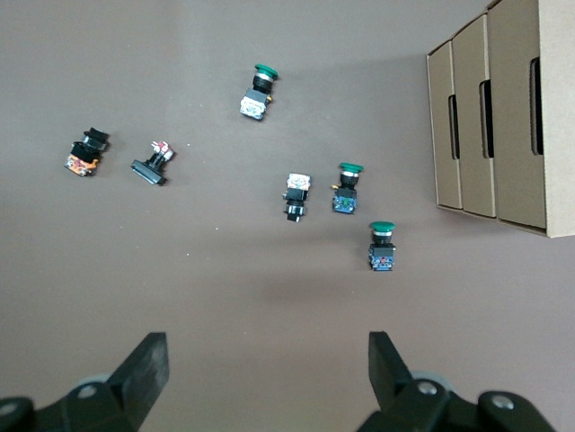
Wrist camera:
In this picture, how far from the camera is point (145, 247)? Use mm. No need to be exact. Number only.
591

In this picture, how far from the camera is point (203, 121)? Use mm. No need to be exact. Number only.
562

In this picture, how far from the camera is point (525, 176)? Use mm. No need to be exact. Number only.
353

In this picture, how far from the camera is point (23, 201)? Use mm. No need to be exact. Number only.
581

In this picture, how far from the camera is point (120, 245)? Use mm. No need to be exact. Number only.
590

In this picture, how far from the camera is point (417, 157)? Use mm. No need to be exact. Number only.
568

Could you estimate how far point (148, 204) is from the camera? Use mm. No need to be exact. Number only.
580

